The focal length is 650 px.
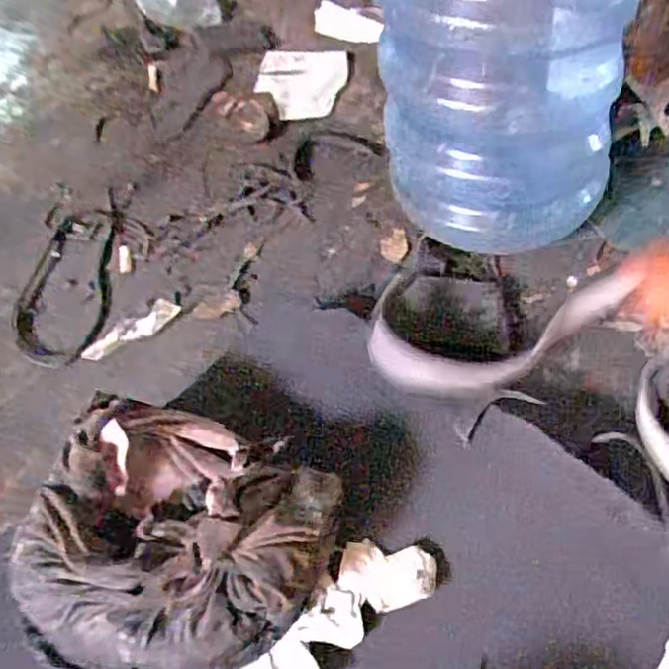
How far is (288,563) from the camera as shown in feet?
1.552

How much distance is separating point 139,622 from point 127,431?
6.48 inches

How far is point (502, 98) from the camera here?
0.625 metres

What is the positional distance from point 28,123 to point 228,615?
2.763ft

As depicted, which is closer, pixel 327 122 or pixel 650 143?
pixel 650 143

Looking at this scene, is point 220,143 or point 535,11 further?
point 220,143

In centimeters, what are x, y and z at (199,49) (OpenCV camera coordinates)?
(-19.7, -42.7, 114.7)

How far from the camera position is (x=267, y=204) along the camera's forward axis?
2.901 ft

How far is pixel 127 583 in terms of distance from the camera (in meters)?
0.463

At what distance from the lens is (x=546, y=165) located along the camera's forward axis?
2.227 feet

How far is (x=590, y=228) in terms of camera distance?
78.0cm

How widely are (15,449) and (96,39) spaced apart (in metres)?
0.762

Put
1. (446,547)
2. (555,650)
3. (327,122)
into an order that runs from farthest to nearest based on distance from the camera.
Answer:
(327,122), (446,547), (555,650)

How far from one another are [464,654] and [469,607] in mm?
40

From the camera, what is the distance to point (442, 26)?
1.962ft

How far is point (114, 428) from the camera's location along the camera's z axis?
556mm

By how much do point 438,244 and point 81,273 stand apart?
0.423 metres

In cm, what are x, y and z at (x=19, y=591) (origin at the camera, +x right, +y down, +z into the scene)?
(-23.2, 19.3, 49.6)

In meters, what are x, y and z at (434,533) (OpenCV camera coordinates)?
(0.088, 0.175, 0.542)

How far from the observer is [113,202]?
0.925 metres

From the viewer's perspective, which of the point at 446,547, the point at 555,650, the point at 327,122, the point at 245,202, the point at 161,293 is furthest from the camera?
the point at 327,122

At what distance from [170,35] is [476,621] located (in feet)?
3.395

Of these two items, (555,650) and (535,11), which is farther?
(535,11)
